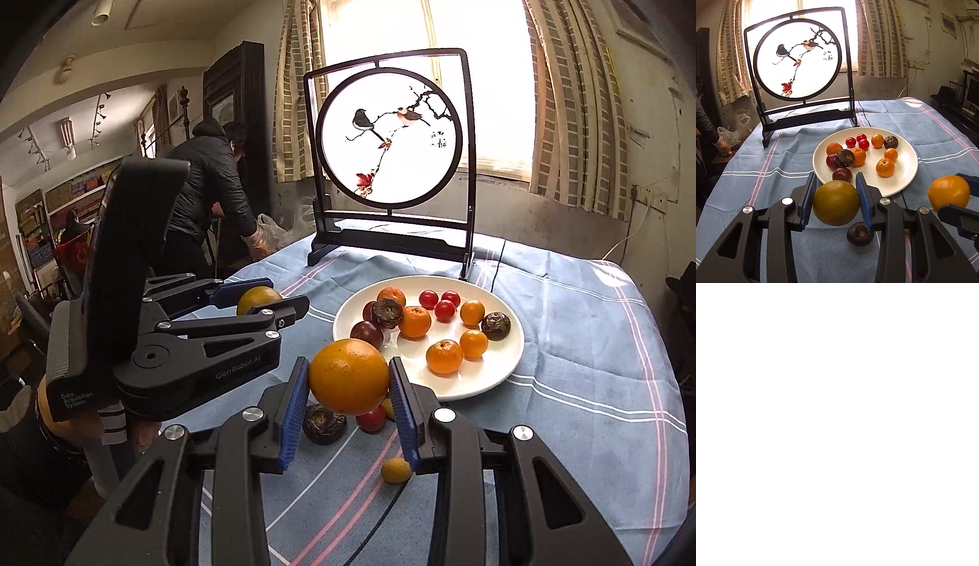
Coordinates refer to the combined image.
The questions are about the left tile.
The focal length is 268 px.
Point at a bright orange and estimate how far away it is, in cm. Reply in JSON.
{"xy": [349, 377], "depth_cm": 10.4}
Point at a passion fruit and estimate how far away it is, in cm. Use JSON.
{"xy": [324, 424], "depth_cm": 23.9}
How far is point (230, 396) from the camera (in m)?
0.295
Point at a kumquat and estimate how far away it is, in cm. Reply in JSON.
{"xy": [396, 471], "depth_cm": 19.1}
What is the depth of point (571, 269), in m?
0.476
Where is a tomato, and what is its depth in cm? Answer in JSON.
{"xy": [371, 420], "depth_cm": 24.1}
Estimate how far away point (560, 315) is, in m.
0.357
